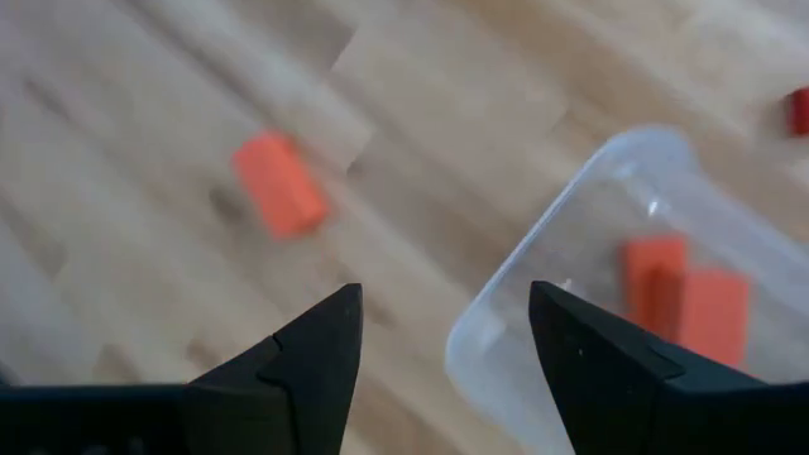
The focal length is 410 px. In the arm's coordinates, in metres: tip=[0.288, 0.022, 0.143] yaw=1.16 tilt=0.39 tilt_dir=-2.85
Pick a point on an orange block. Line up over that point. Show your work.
Orange block: pixel (271, 168)
Going straight down, the gripper lands at: (493, 242)
Error right in the image ≈ -0.132 m
Error up in the image ≈ 0.046 m
Image right, in the arm's axes = (cos(yaw), sin(yaw)) = (cos(1.16), sin(1.16)) = (0.399, 0.917)
Image up, in the arm's axes = (-sin(yaw), cos(yaw)) = (-0.917, 0.399)
Move = error right * image right + error up * image up = -0.132 * (0.399, 0.917) + 0.046 * (-0.917, 0.399) = (-0.095, -0.103) m
Target = tip + move = (0.288, 0.022) + (-0.095, -0.103) = (0.193, -0.081) m
Distance to move = sqrt((-0.095)^2 + (-0.103)^2) = 0.140 m
Already lined up (within 0.02 m)? 0.140 >= 0.02, so no
